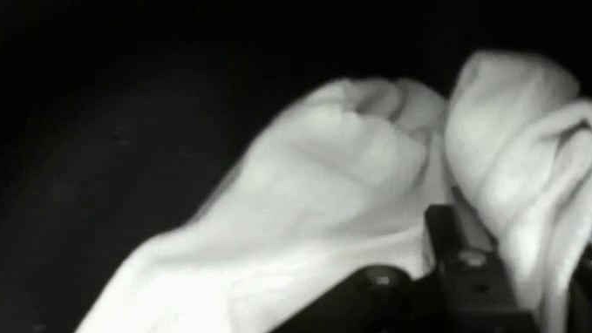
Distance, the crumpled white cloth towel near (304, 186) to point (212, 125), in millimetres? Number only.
33

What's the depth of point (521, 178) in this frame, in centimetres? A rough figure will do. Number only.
14

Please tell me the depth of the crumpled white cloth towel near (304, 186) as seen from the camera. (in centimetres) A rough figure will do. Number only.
17

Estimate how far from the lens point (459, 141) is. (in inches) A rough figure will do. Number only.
6

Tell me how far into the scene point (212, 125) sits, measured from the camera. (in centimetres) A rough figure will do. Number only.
18

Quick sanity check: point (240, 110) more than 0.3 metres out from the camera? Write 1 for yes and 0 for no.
0

